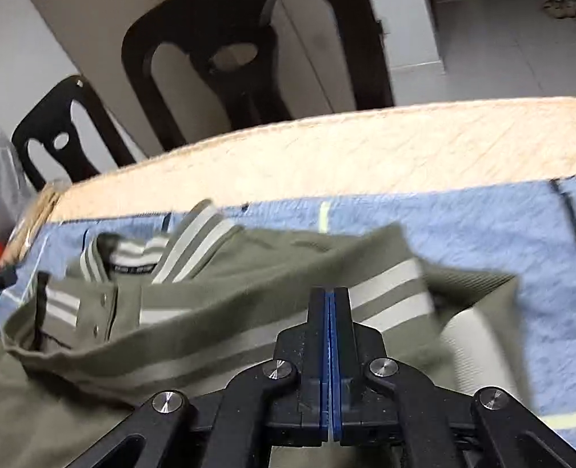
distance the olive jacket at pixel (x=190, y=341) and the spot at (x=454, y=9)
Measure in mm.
roughly 2601 mm

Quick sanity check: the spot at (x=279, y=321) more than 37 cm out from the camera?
no

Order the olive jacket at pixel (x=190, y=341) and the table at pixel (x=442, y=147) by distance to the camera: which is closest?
the olive jacket

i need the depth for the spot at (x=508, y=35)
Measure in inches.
roughly 58 in

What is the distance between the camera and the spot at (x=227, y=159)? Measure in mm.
roughly 358 mm

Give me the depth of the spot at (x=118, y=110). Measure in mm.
roughly 1090 mm

